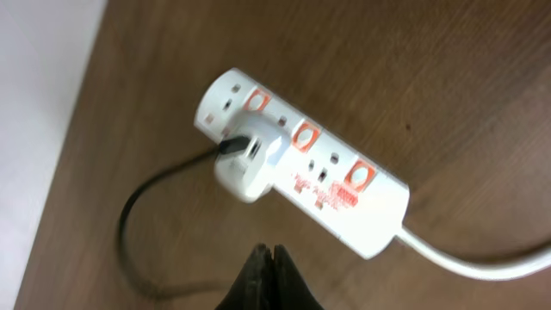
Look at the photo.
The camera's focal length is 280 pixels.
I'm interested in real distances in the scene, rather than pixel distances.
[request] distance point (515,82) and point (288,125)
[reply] 16.1 centimeters
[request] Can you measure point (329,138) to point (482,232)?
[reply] 13.5 centimeters
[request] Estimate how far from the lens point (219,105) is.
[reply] 25.7 centimeters
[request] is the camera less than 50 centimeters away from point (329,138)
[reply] yep
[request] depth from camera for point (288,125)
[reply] 23.0 centimeters
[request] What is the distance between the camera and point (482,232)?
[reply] 20.9 centimeters
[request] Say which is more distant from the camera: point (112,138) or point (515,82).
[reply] point (112,138)
